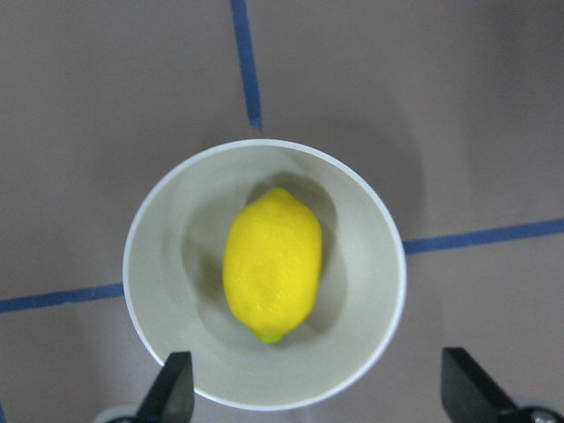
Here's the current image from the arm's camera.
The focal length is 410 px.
- For this image, determine the depth of the point at (x=396, y=118).
- approx. 0.266 meters
- For this image, determine the depth of the point at (x=371, y=37).
- approx. 0.259 meters
- What is the direct line distance between the point at (x=292, y=365) and the point at (x=396, y=118)?
- approx. 0.172 meters
- What is the depth value of the point at (x=293, y=90)?
- approx. 0.267 meters
- Which is closer: the point at (x=184, y=202), the point at (x=546, y=385)?
- the point at (x=184, y=202)
